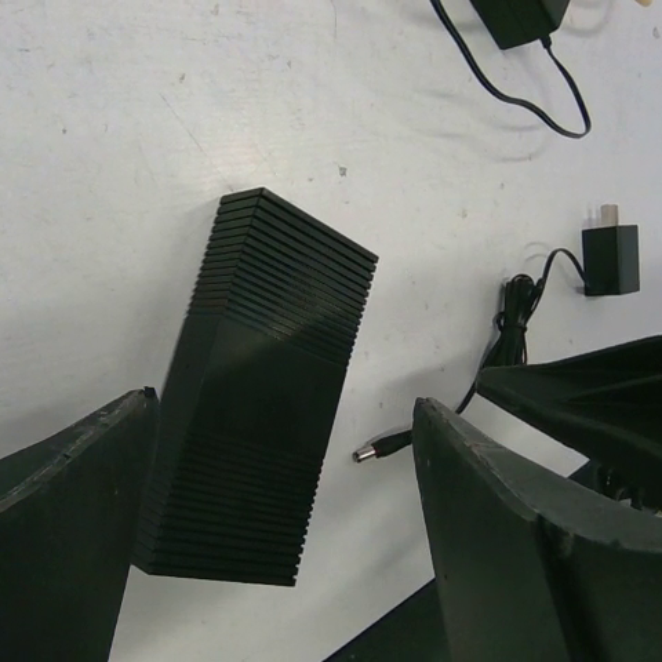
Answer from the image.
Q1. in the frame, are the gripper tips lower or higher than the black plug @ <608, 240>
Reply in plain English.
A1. The gripper tips are lower in the frame.

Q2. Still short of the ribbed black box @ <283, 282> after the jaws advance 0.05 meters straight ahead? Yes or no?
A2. Yes.

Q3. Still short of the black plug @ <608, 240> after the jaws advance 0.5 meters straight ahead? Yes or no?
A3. No.

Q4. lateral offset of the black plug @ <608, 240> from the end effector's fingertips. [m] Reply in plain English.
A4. Probably 0.215 meters right.

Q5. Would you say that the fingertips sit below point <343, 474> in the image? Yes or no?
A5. No.

